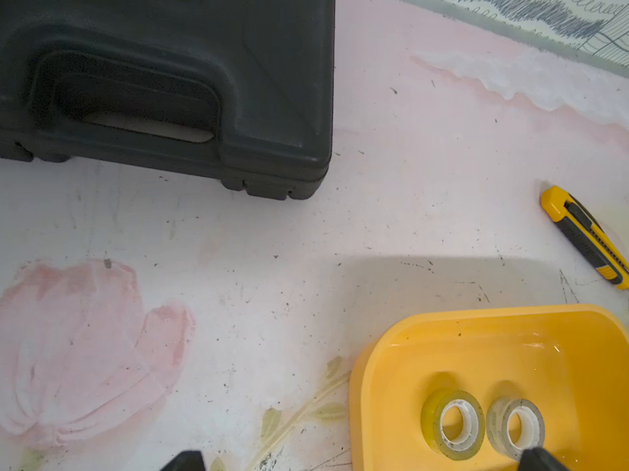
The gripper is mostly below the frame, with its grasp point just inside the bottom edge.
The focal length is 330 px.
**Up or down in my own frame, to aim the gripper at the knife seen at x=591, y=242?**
It's down in the gripper's frame.

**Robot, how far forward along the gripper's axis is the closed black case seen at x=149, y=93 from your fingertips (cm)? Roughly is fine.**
That'd be 17 cm.

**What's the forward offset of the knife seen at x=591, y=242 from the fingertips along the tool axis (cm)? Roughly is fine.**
27 cm ahead.

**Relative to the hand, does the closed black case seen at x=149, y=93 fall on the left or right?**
Left, I think.

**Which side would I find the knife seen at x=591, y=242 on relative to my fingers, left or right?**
right

